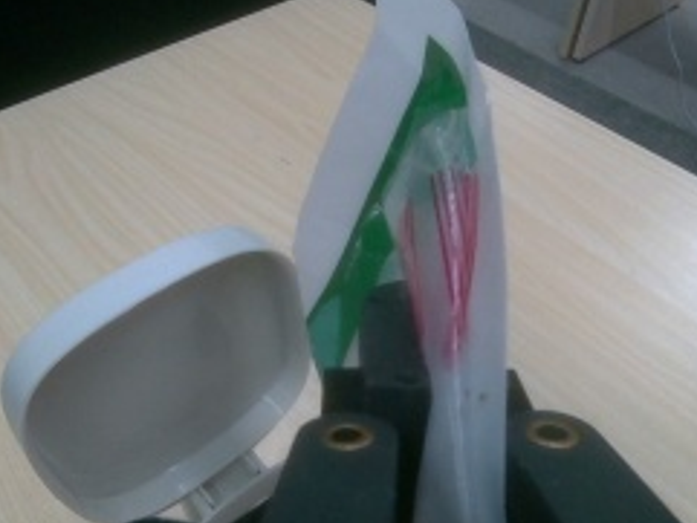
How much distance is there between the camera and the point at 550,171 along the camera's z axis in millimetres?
441

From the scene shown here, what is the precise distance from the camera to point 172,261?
13.3 centimetres

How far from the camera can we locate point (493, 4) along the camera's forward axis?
1992 millimetres

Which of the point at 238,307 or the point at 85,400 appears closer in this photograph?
the point at 85,400

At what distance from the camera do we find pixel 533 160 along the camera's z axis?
0.448m

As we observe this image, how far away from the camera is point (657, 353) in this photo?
1.105 feet

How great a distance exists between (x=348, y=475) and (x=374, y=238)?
2.15 inches

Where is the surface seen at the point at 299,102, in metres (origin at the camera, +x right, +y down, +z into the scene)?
(-0.038, -0.122, 0.490)

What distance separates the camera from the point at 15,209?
0.405 metres

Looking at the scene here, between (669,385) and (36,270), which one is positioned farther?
(36,270)

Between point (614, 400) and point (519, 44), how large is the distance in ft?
5.604

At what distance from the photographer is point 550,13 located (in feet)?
6.432

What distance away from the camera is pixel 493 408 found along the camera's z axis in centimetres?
7.4

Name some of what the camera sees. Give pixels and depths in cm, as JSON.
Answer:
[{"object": "plastic pouch", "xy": [420, 160], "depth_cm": 9.5}]

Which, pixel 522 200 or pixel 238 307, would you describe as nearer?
pixel 238 307

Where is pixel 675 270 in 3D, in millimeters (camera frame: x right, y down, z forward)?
(198, 5, 379)

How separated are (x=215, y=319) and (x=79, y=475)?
0.049m
